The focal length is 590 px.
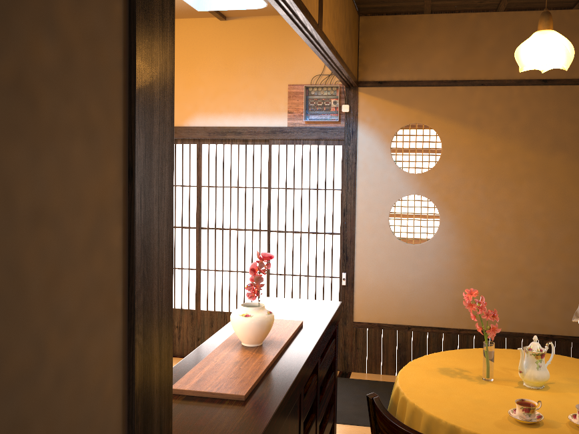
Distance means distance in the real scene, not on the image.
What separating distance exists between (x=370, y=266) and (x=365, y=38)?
192cm

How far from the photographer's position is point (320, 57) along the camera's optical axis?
3.63m

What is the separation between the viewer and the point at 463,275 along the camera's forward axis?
487cm

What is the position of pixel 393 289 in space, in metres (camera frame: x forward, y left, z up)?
(5.01, -0.88, -0.61)

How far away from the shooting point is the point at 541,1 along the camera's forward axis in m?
4.37

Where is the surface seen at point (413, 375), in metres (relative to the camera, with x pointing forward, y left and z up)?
(3.05, -0.64, -0.82)

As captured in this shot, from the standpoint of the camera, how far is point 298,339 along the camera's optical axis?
2713 millimetres

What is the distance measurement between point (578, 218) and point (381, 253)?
159 cm

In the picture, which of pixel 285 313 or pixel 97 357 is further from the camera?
pixel 285 313

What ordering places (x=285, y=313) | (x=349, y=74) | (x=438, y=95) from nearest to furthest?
(x=285, y=313) < (x=349, y=74) < (x=438, y=95)

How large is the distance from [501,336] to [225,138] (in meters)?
2.87

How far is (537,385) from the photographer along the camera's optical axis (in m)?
2.86

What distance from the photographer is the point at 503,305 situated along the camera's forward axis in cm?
482

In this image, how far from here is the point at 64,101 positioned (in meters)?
0.93

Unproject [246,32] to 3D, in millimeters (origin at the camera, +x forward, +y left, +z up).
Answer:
(5114, 375, 1610)

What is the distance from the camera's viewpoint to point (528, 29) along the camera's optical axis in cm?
461

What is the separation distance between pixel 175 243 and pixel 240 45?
1882 millimetres

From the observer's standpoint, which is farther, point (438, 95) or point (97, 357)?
point (438, 95)

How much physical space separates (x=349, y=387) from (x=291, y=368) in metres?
2.61

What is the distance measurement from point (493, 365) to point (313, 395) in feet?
3.16

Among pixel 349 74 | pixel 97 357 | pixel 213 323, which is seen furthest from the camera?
pixel 213 323

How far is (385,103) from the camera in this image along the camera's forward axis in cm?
490

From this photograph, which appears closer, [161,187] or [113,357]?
[113,357]
